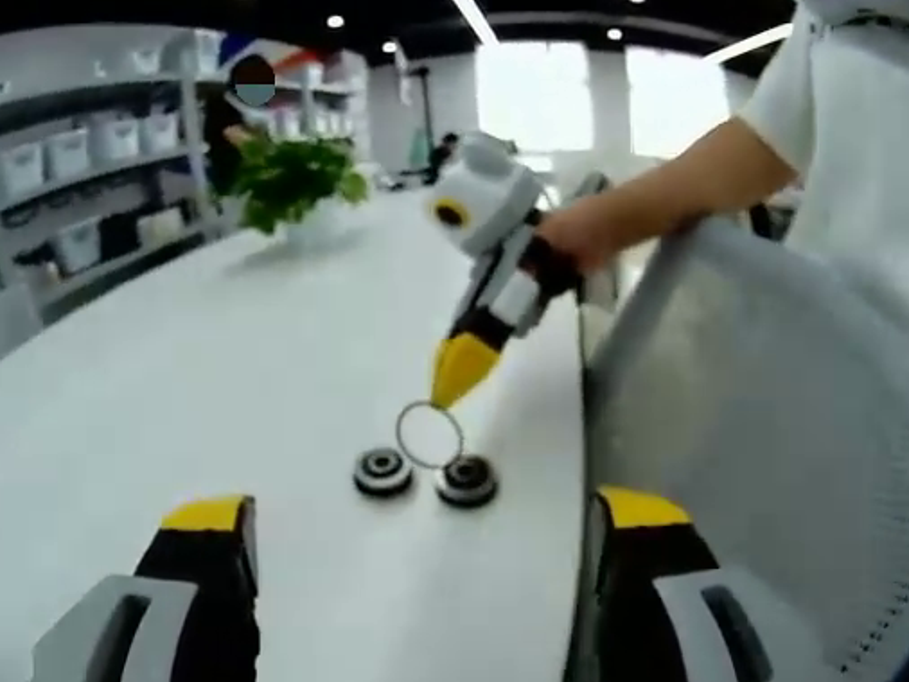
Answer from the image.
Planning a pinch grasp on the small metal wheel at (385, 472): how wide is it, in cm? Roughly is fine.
about 4 cm
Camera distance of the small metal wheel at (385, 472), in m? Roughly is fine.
about 0.25 m
